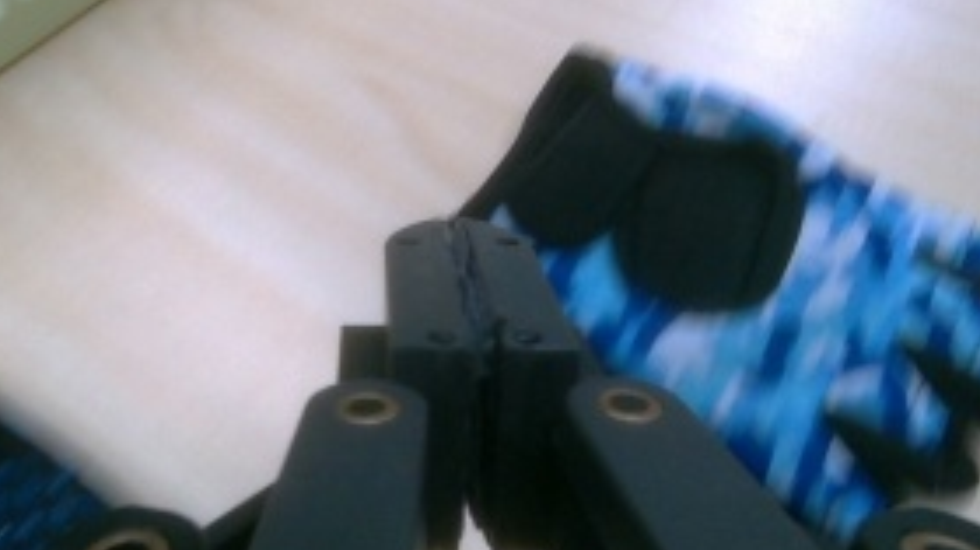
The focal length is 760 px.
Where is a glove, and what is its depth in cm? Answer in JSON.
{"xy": [771, 289], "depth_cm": 16.6}
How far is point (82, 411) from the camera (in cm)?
17.1
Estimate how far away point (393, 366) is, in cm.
7.7
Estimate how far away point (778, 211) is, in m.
0.176
